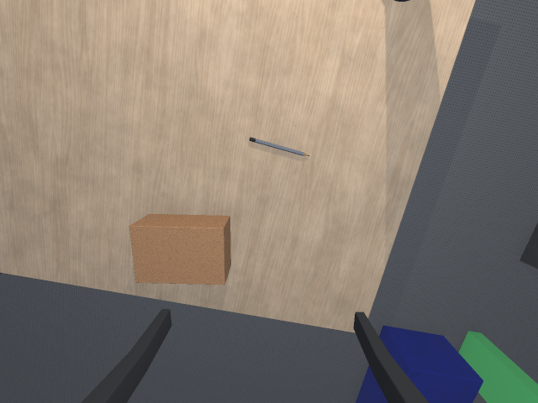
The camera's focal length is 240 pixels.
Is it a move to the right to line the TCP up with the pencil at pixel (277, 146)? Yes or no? Yes.
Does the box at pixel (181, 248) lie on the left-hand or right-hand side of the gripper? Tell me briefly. From what I can see, left.
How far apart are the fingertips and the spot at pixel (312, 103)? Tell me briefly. Estimated at 42.5 centimetres.
